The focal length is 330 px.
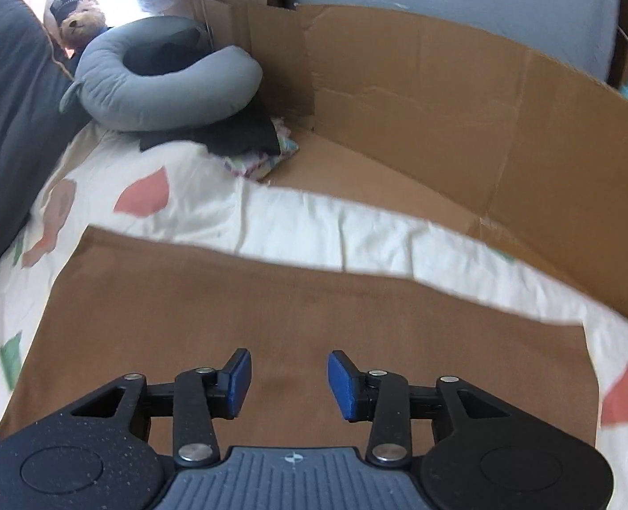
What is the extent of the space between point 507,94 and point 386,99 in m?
0.158

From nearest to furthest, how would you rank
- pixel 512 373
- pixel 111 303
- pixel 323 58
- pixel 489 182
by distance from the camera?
pixel 512 373
pixel 111 303
pixel 489 182
pixel 323 58

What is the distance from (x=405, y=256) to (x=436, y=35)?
0.234 meters

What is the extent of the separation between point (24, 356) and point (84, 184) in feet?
0.780

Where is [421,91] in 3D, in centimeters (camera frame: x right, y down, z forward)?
(12.3, -18.6, 32.7)

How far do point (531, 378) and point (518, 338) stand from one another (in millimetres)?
37

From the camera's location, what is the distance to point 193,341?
0.828 ft

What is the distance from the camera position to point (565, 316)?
0.854 feet

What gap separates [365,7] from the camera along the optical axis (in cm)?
29.3

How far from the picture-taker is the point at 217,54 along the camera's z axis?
0.389 metres

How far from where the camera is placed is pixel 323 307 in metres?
0.262

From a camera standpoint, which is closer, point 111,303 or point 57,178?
point 111,303

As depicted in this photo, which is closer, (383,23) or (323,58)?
(383,23)

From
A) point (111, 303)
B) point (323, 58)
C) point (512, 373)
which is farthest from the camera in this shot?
point (323, 58)

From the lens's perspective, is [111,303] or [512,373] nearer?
[512,373]

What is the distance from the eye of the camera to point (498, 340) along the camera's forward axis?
0.771ft

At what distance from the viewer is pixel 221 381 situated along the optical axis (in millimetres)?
84

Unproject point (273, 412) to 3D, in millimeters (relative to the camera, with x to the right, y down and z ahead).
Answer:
(-28, 115, 221)

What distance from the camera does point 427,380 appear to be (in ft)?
0.717

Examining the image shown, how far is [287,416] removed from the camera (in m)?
0.217

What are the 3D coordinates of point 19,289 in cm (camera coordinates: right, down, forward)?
(-40.0, 3.9, 31.3)

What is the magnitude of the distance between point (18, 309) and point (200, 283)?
11.04 inches

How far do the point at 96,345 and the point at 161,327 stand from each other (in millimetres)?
73
